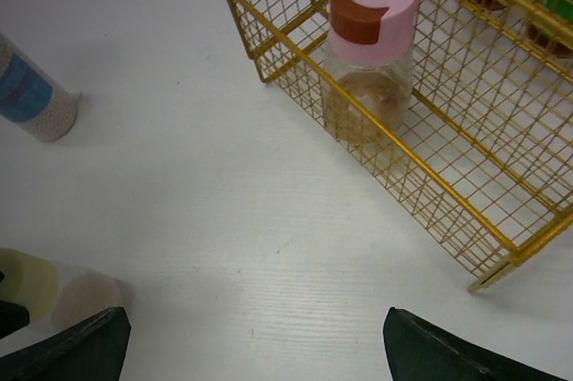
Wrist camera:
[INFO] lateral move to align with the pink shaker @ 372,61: right 6.4 cm
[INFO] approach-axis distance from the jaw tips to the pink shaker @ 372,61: 15.3 cm
